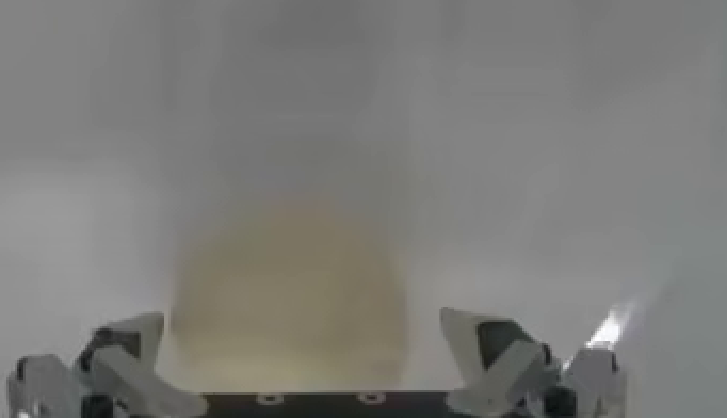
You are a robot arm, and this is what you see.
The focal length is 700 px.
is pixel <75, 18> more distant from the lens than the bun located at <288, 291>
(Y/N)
N
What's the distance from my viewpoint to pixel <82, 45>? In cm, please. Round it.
around 21 cm
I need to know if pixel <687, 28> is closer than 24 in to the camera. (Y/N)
Y
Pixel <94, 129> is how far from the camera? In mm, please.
around 216 mm
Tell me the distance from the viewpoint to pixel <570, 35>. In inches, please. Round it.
around 11 in
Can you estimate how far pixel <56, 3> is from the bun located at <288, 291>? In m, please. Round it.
around 0.12 m
